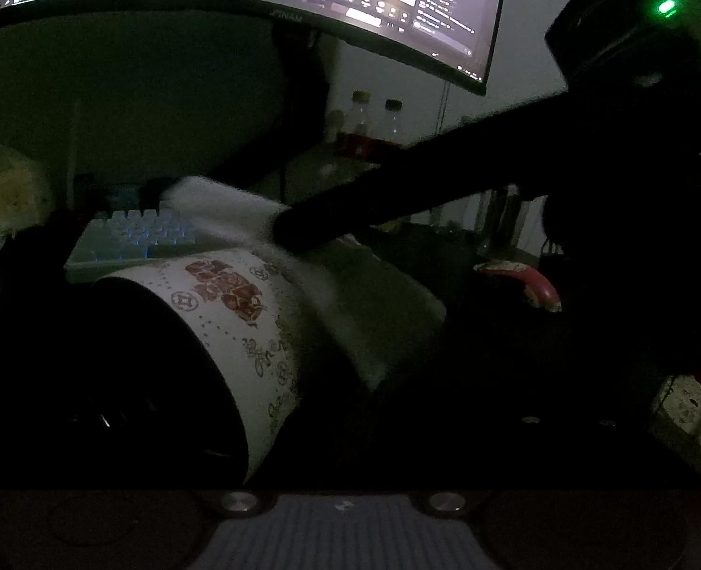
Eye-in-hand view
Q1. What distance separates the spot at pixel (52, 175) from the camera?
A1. approx. 15.3 inches

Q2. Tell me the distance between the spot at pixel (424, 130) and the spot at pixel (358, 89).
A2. approx. 5.6 inches

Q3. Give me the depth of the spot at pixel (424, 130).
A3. approx. 22.7 inches

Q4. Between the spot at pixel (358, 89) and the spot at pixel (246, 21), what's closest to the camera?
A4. the spot at pixel (246, 21)

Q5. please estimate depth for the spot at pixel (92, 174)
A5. approx. 16.2 inches

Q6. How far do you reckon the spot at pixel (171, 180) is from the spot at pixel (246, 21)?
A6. approx. 10.2 inches

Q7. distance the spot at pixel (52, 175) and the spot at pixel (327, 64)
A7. approx. 18.3 inches

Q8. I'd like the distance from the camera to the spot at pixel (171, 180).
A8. approx. 17.3 inches

